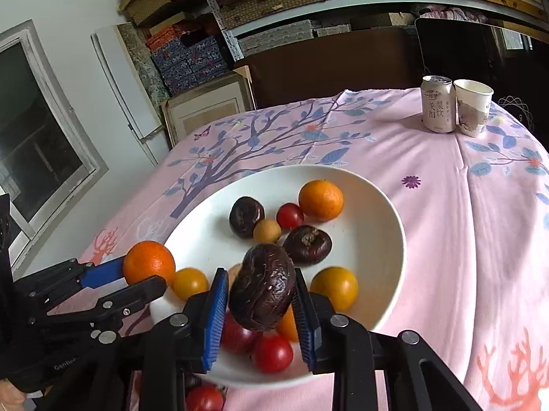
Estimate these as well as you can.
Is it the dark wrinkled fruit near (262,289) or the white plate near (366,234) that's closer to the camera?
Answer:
the dark wrinkled fruit
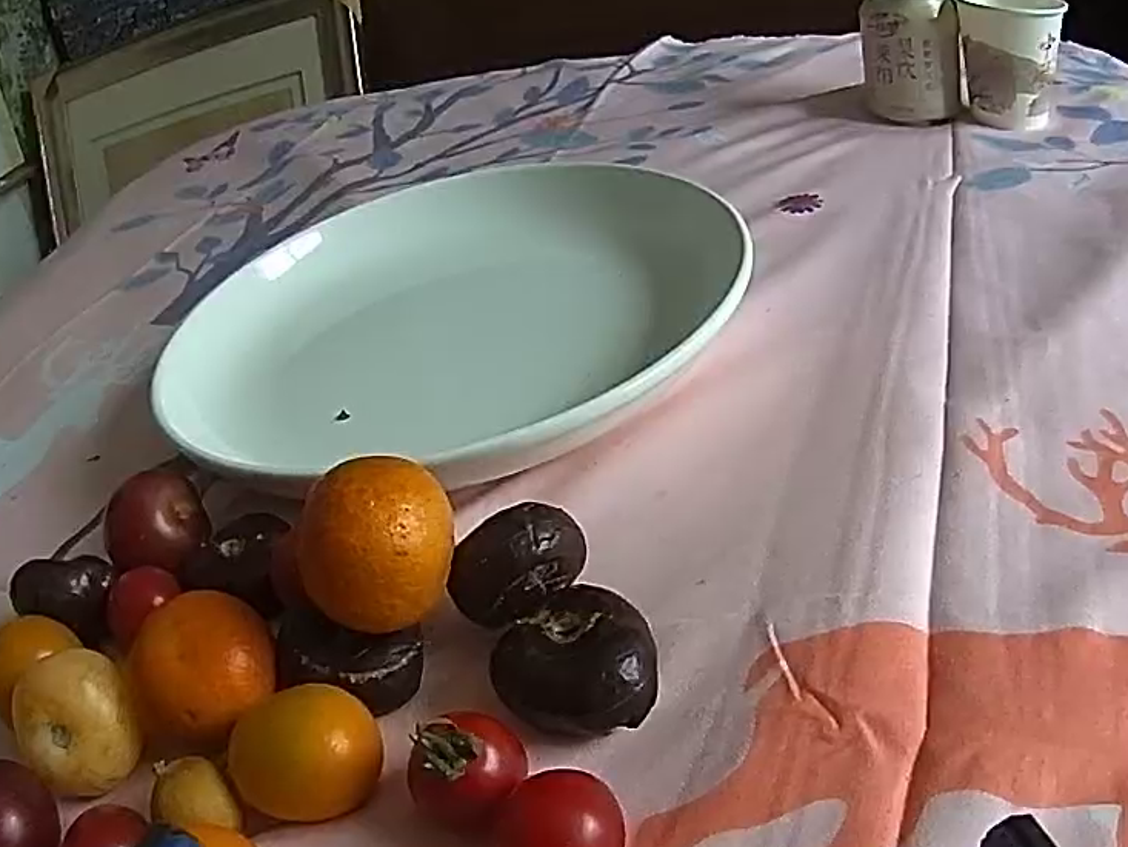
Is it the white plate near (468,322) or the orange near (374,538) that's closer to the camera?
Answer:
the orange
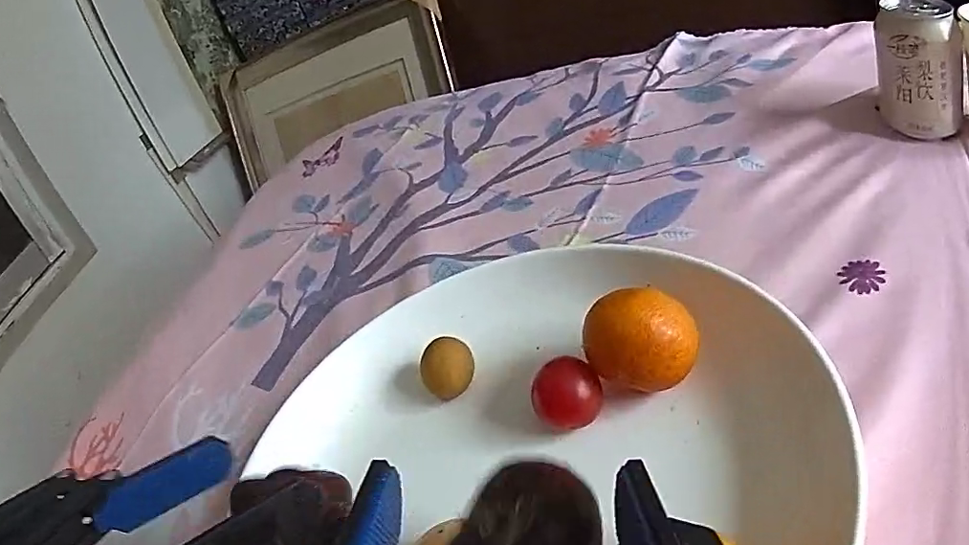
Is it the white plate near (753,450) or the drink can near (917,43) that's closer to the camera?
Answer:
the white plate
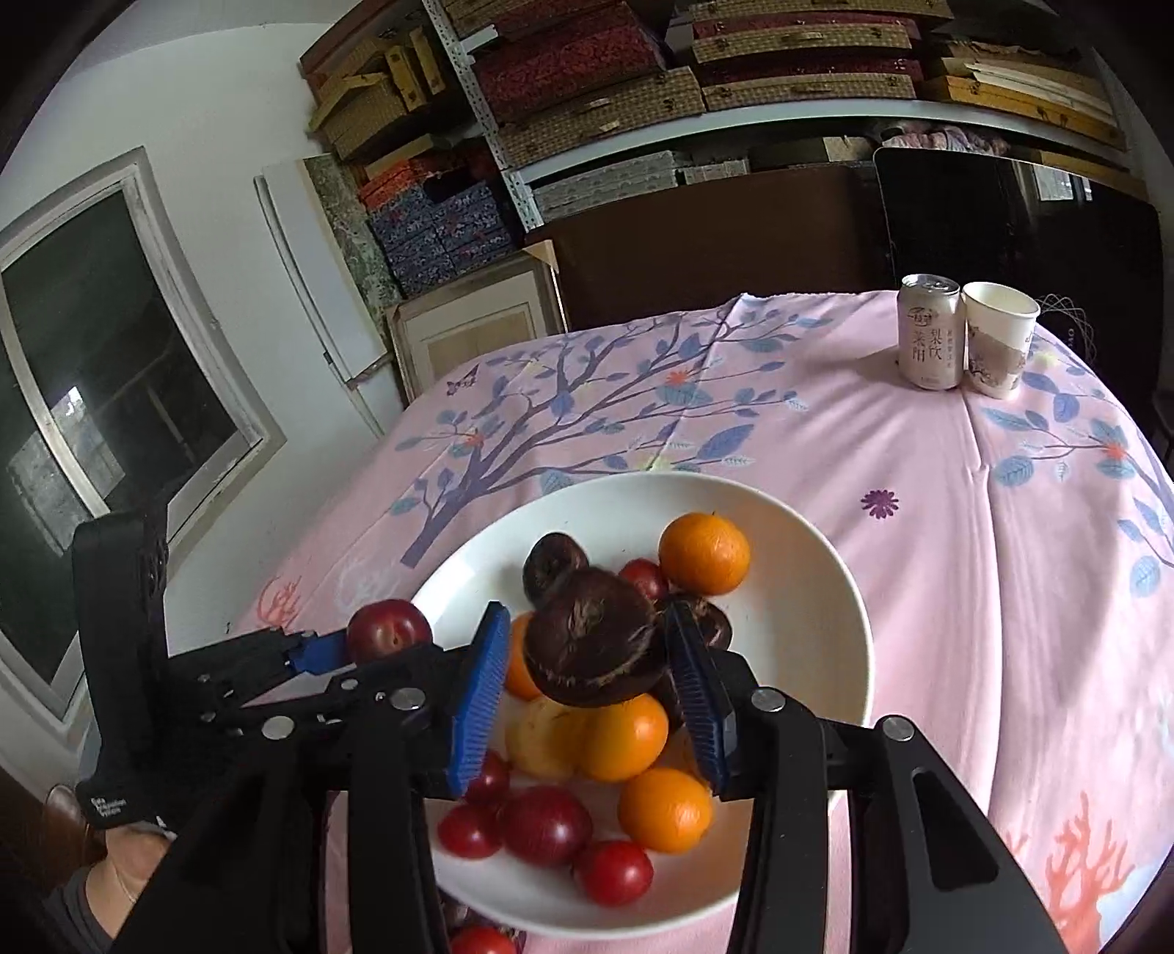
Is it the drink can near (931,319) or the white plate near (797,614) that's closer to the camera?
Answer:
the white plate
